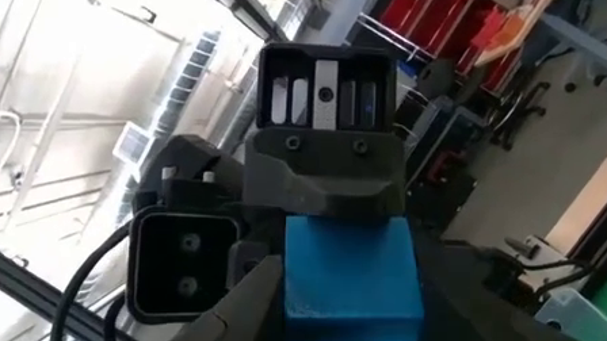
Operator: Depth reading at point (430,146)? [m]
Robot: 3.85
Operator: Range to point (381,203)? [m]
Robot: 0.10
Operator: Give the depth of point (434,186) relative to the camera. [m]
Robot: 3.90
Operator: distance camera point (550,334)
[m]
Robot: 0.06
